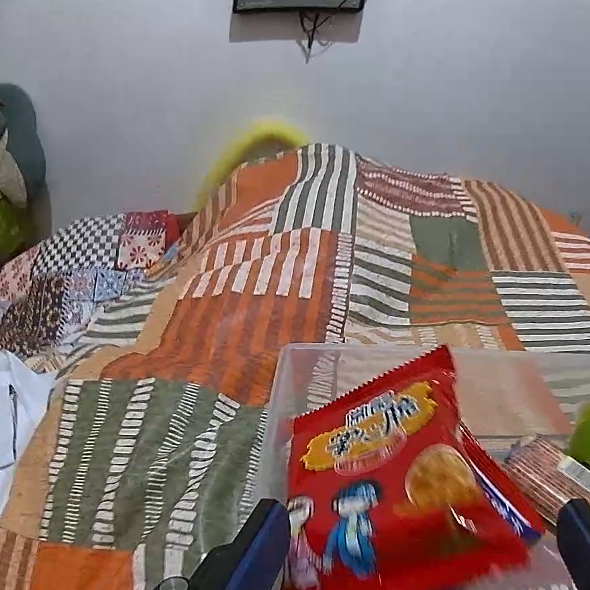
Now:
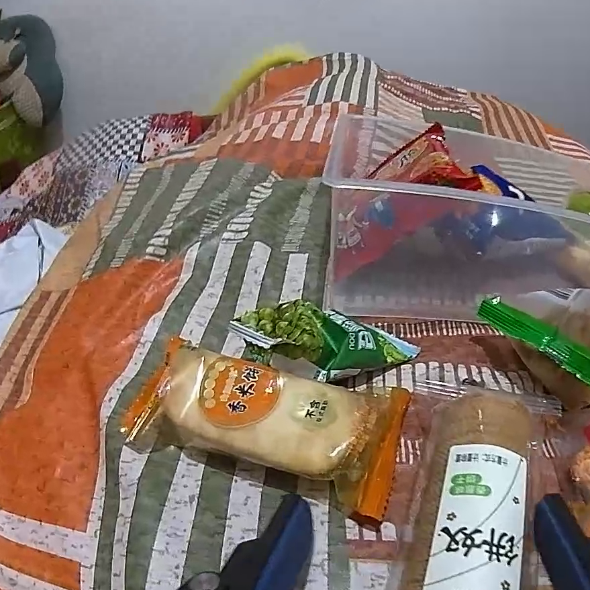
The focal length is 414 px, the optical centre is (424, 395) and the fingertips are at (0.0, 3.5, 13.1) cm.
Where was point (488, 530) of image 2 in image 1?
out of view
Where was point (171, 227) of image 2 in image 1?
[112, 506]
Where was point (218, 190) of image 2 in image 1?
[157, 442]
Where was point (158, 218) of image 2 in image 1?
[100, 477]
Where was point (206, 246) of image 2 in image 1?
[151, 552]
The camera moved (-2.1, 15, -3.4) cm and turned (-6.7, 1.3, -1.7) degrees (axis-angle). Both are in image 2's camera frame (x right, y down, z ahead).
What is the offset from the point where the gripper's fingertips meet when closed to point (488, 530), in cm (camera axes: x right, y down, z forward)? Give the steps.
Match in image 1: out of view, so can't triangulate
Depth by eye ≈ 10.6 cm
Right of the camera ≈ 1.7 cm
Down from the camera ≈ 3.6 cm
From the fingertips = (right, down, depth) - fingertips = (1.7, 3.6, 10.6) - (0.0, 3.5, 13.1) = (1.7, 0.1, -2.5) cm
Is that point where the fingertips would close? yes
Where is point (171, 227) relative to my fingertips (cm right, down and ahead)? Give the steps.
Match in image 1: (112, 506)
Lens distortion: too large to triangulate
Depth by eye ≈ 22.1 cm
Right of the camera ≈ -16.9 cm
Down from the camera ≈ -11.2 cm
From the fingertips = (right, down, depth) - fingertips = (-16.9, -11.2, 22.1) - (0.0, 3.5, 13.1) = (-16.9, -14.7, 9.0) cm
Is that point where the fingertips would close? no
